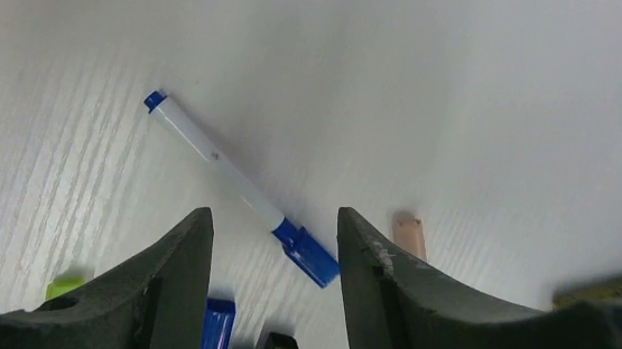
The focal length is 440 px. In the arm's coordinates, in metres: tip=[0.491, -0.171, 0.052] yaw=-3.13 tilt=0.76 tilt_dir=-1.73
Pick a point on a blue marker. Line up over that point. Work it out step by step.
Blue marker: at (224, 168)
Going straight down, the gripper lands at: (262, 199)
Offset right in the image ≈ -0.015 m
Offset up in the image ≈ 0.013 m
Image right, in the arm's axes = (cos(yaw), sin(yaw)) = (cos(-3.13), sin(-3.13)) = (-1.000, -0.012)
Image up, in the arm's axes = (-sin(yaw), cos(yaw)) = (0.012, -1.000)
Move = offset right * image right + offset up * image up = -0.015 * (-1.000, -0.012) + 0.013 * (0.012, -1.000) = (0.015, -0.013) m
Target = tip + move = (0.491, -0.171) + (0.015, -0.013) = (0.506, -0.184) m
Distance to move = sqrt(0.015^2 + (-0.013)^2) = 0.01985 m
Lined up already (within 0.02 m)? 0.01985 < 0.02, so yes
